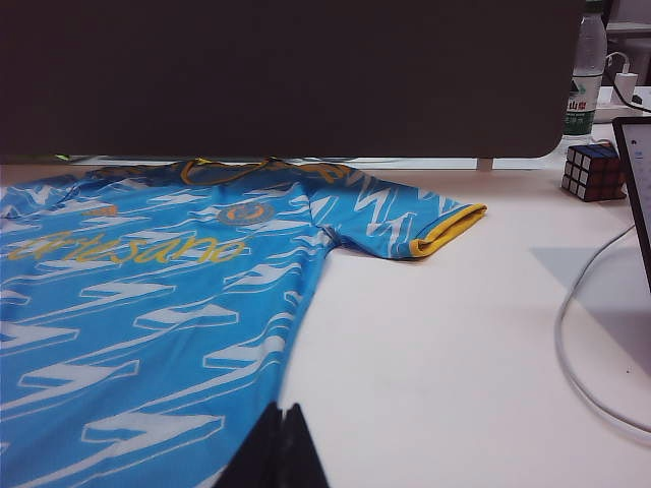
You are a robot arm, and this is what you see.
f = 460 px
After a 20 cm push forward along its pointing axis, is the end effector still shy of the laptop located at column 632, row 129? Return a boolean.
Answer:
True
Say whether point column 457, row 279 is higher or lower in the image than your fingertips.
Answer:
Higher
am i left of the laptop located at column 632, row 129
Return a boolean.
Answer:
True
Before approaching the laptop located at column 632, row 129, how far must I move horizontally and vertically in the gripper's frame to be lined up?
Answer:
25.1 cm right; 3.9 cm down
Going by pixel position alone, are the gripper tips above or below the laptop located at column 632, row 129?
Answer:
Below
